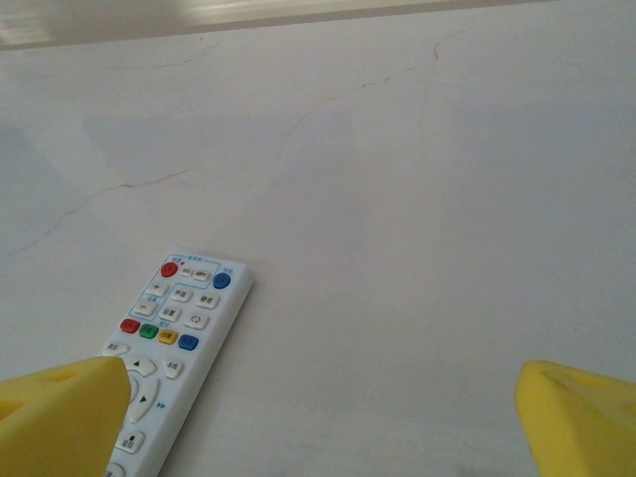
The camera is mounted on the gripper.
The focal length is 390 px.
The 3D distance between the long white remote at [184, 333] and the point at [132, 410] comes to 0.035 metres.
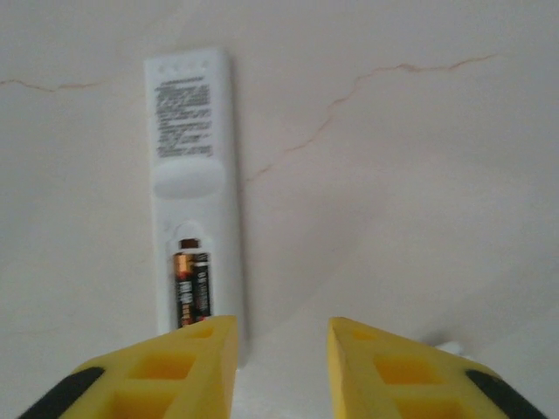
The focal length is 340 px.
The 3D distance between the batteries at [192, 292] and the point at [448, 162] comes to 0.155 metres.
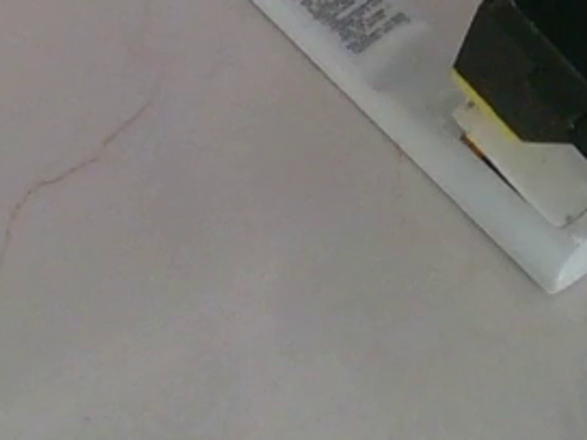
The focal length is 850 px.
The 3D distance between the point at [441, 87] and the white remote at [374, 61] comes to 0.031 metres.
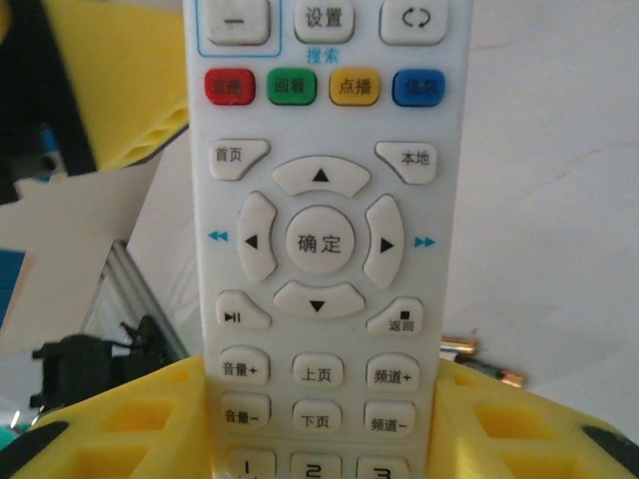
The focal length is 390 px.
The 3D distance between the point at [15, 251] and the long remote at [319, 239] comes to 0.725 metres.
